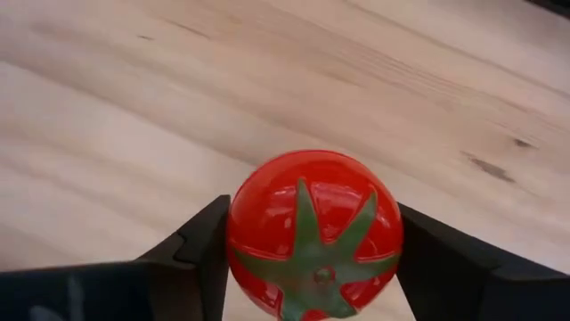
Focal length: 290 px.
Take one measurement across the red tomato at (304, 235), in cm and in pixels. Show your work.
Real size ≈ 5.2 cm
Endpoints: (226, 235), (403, 235)
Size in the image = 403 - 226 = 177 px
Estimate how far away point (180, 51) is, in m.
0.155
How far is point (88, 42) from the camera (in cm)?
15.6
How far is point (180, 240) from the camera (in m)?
0.071
